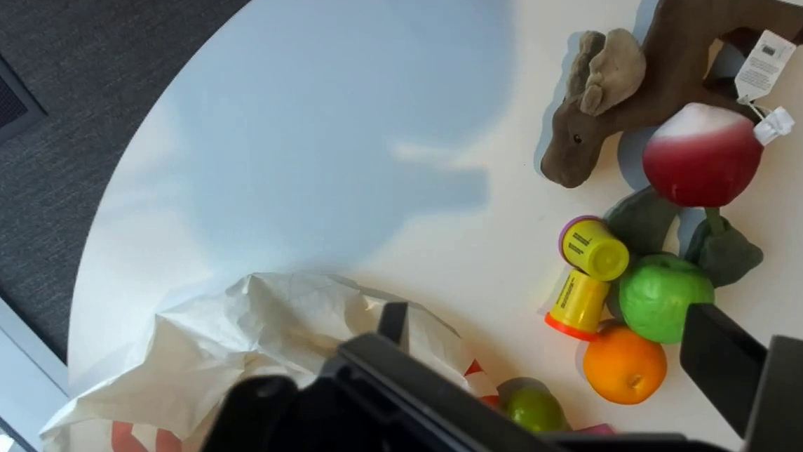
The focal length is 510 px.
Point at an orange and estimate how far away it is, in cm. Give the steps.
Location: (625, 360)
Edges: (606, 398), (639, 336)
Size in the image = sqrt((639 - 606)^2 + (398 - 336)^2) = 70 px
Physical size: about 6.8 cm
Depth = focal length * physical size / size in the image = 510 * 6.8 / 70 = 49.5 cm
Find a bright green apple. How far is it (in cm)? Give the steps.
Location: (665, 285)
Edges: (633, 330), (690, 263)
Size in the image = sqrt((690 - 633)^2 + (330 - 263)^2) = 88 px
Physical size: about 7.6 cm
Depth = focal length * physical size / size in the image = 510 * 7.6 / 88 = 44.0 cm
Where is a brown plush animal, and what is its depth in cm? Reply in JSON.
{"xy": [699, 18], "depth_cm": 37.1}
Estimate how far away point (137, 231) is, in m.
0.444
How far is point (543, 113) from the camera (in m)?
0.445
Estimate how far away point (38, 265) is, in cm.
119.5
